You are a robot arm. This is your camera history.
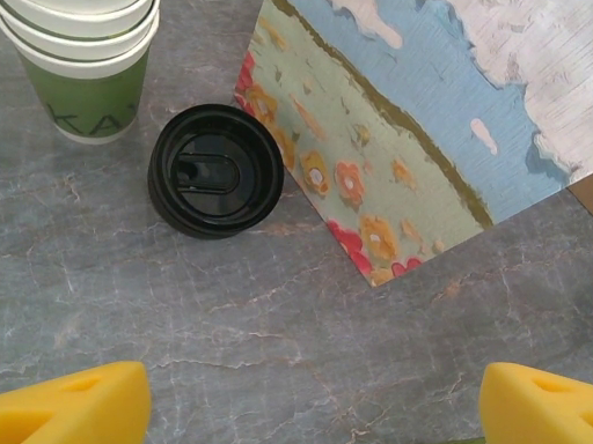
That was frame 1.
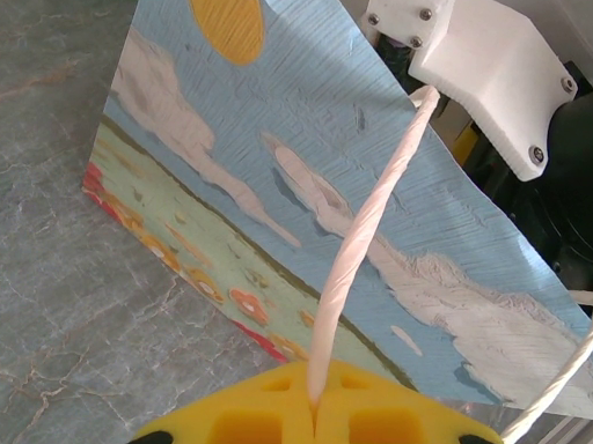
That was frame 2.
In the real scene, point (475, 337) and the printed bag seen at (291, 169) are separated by 3 in, point to point.
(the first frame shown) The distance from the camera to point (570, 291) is 17 in.
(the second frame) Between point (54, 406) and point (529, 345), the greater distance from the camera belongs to point (54, 406).
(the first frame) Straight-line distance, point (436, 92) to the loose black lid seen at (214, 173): 6 in.
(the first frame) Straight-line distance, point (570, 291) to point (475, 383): 6 in.
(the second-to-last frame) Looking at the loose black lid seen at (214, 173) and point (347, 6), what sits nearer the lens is point (347, 6).
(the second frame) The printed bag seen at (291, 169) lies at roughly 5 in from the camera.
